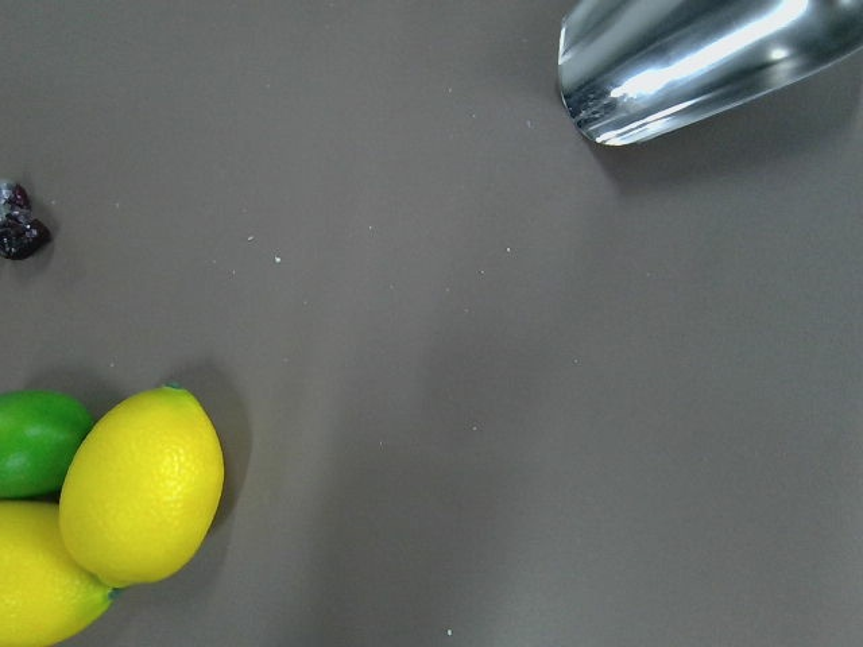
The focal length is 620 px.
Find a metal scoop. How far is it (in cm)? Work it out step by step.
Pixel: (649, 68)
Opposite edges: (558, 72), (812, 72)
Size in the image = 812 - 558 = 254 px
Real size: about 10.5 cm
Distance from the camera = focal length * real size / size in the image = 620 * 10.5 / 254 = 25.6 cm
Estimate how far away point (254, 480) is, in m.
0.317
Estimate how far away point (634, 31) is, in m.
0.280
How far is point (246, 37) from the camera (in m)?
0.342
